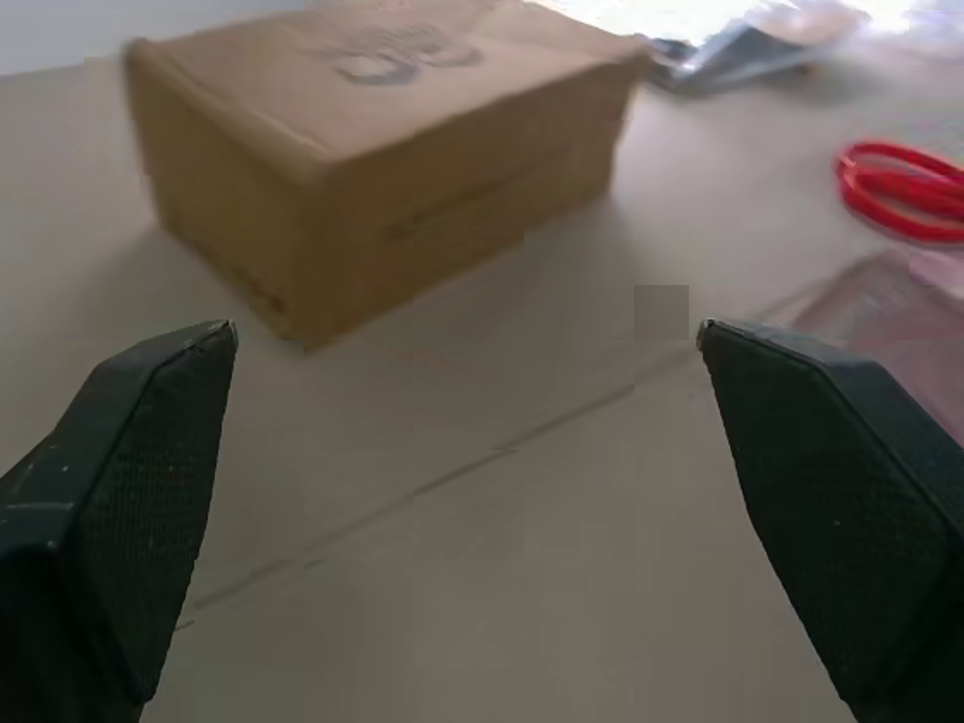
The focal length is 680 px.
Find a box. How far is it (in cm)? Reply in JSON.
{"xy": [378, 133], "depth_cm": 24.3}
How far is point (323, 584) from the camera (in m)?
0.203
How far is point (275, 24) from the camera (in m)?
0.321
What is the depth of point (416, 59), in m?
0.294
